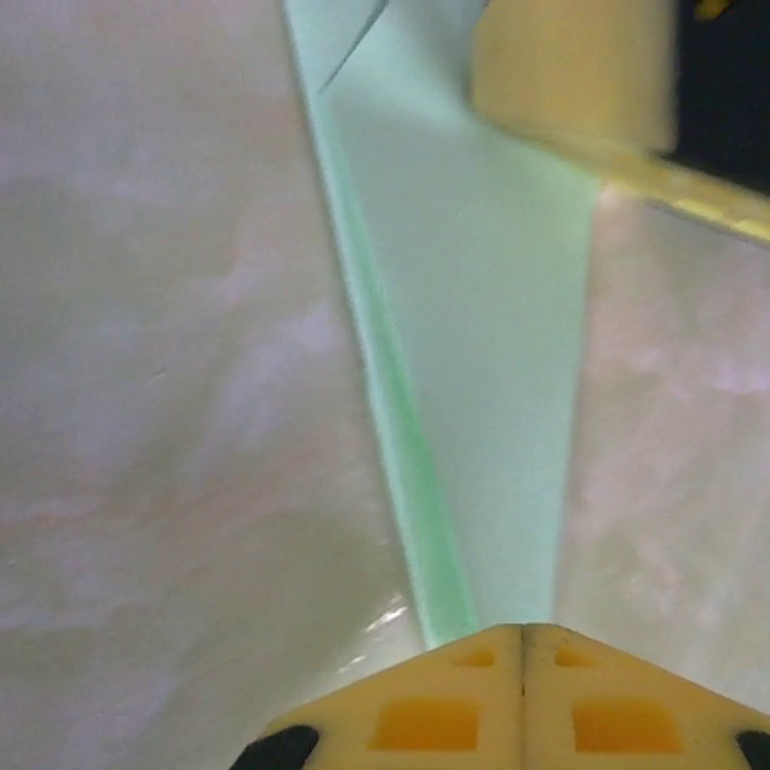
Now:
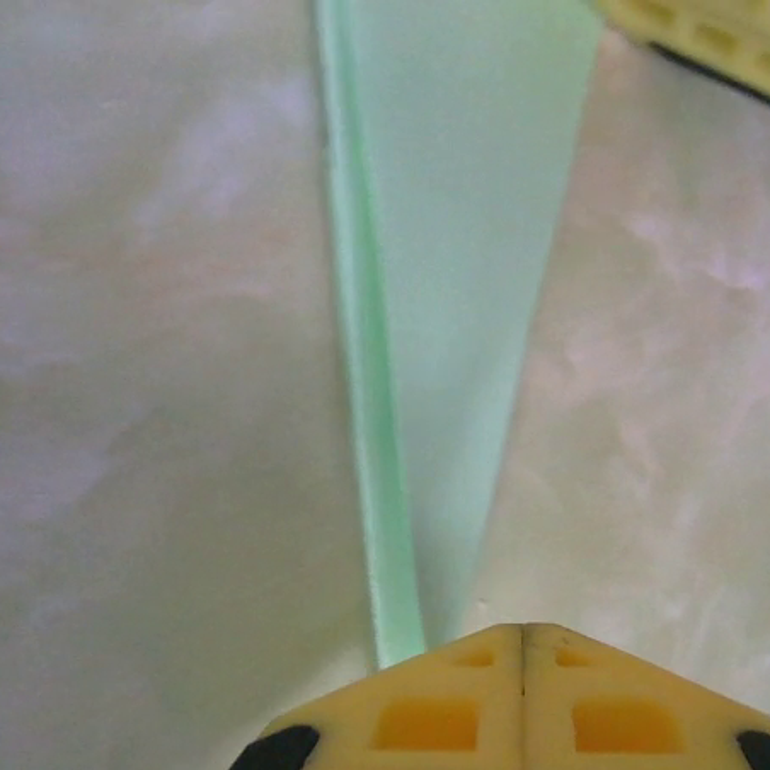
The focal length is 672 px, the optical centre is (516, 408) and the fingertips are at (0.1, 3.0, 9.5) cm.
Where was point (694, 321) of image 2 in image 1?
[704, 432]
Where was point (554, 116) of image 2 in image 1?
[556, 281]
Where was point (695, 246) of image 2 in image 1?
[700, 365]
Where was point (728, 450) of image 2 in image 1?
[750, 545]
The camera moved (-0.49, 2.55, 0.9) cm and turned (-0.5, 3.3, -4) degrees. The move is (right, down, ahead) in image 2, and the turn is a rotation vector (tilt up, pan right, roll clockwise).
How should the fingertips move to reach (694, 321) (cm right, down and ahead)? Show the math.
In image 1: (704, 432)
Lens distortion: small
Without the rotation = (704, 432) rotated by (0.5, -3.3, 4) degrees = (661, 437)
Parallax in y = 437 - 321 = 116 px
Pixels from centre = 437 - 408 = 29 px
Depth = (focal length * move down - pixels from centre * move ahead) / parallax = (672 * 2.55 - 29 * 0.9) / 116 = (1713.6 - 26.1) / 116 = 1687.5 / 116 = 14.5 cm
Right of the camera = (x - centre x) * depth / focal length = (694 - 516) * 14.5 / 672 = 3.8 cm
Down from the camera = (y - centre y) * depth / focal length = (321 - 408) * 14.5 / 672 = -1.9 cm
Offset = (right, down, depth) - fingertips = (3.8, -1.9, 14.5) - (0.1, 3.0, 9.5) = (3.7, -4.9, 5.0) cm
Between the fingers? no
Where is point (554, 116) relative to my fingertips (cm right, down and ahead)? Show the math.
In image 1: (556, 281)
Lens distortion: small
Without the rotation = (556, 281) rotated by (0.5, -3.3, 4) degrees = (526, 277)
Parallax in y = 277 - 116 = 161 px
Pixels from centre = 277 - 408 = -131 px
Depth = (focal length * move down - pixels from centre * move ahead) / parallax = (672 * 2.55 - (-131) * 0.9) / 161 = (1713.6 - (-117.9)) / 161 = 1831.5 / 161 = 11.4 cm
Right of the camera = (x - centre x) * depth / focal length = (554 - 516) * 11.4 / 672 = 0.6 cm
Down from the camera = (y - centre y) * depth / focal length = (116 - 408) * 11.4 / 672 = -5.0 cm
Offset = (right, down, depth) - fingertips = (0.6, -5.0, 11.4) - (0.1, 3.0, 9.5) = (0.5, -8.0, 1.9) cm
Between the fingers? no
